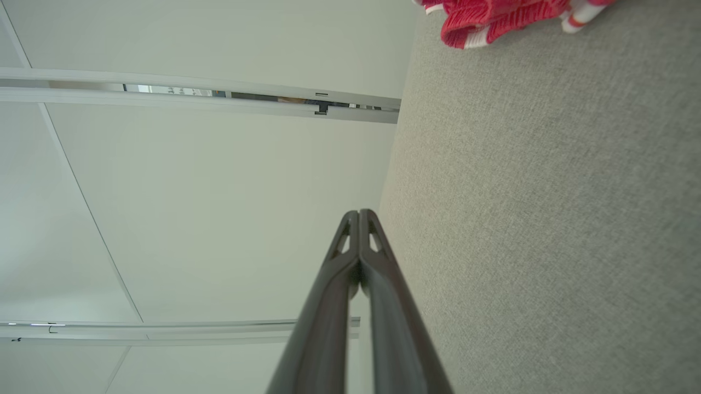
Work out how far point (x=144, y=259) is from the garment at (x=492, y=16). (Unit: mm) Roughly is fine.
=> 1297 millimetres
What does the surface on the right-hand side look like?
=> It is a plain grey surface with a fine, fabric-like texture.
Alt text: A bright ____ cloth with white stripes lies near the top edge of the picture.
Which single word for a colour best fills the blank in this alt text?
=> Red
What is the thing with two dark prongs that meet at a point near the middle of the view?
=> A robot gripper
